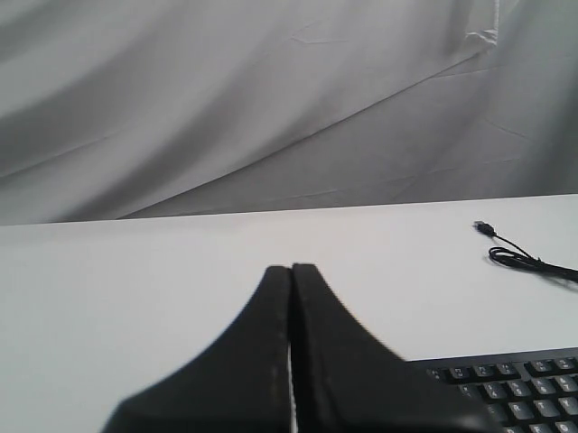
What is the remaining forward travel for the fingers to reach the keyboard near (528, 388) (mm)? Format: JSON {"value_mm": 82}
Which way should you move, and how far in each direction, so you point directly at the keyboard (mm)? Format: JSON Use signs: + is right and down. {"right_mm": 123, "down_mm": 103}
